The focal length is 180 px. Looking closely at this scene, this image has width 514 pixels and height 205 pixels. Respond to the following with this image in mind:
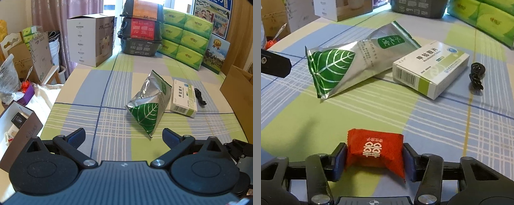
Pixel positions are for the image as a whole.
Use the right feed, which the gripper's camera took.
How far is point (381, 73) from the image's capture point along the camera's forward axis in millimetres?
272

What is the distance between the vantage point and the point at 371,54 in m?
0.247

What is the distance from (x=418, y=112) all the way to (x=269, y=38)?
3.752 ft

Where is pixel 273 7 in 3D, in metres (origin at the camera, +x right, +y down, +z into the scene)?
(-0.677, -0.582, 0.836)

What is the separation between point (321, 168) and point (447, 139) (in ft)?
0.478

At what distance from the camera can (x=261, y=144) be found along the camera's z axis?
165mm

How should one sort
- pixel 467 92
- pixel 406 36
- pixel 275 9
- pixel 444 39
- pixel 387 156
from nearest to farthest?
pixel 387 156
pixel 467 92
pixel 406 36
pixel 444 39
pixel 275 9

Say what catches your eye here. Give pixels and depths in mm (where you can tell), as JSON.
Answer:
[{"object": "small red candy packet", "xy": [375, 150], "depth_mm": 124}, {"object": "green leaf", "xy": [350, 62], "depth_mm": 235}, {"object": "coiled black cable", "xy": [477, 75]}]

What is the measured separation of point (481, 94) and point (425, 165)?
19.5 cm

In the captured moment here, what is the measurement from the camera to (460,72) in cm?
27.3

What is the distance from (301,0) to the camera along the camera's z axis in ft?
3.160

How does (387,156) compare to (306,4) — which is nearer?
(387,156)

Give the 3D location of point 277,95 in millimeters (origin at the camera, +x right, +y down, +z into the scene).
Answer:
(-157, -11, 229)

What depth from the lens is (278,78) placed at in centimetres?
26.1

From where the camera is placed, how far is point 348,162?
127mm

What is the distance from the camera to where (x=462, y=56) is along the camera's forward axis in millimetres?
274

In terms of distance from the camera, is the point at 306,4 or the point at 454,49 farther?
the point at 306,4

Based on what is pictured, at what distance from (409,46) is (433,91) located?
109 millimetres
